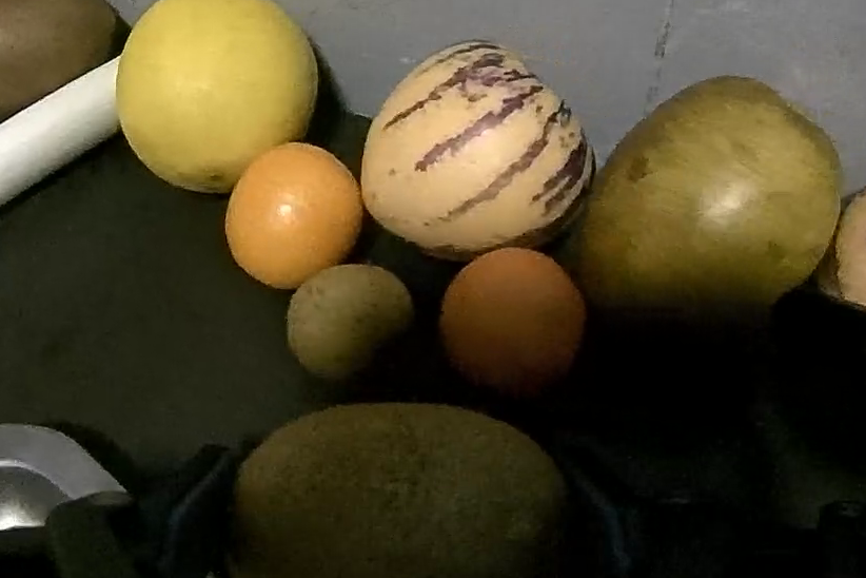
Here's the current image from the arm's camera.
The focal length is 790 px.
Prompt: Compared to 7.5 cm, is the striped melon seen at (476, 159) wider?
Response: Nope.

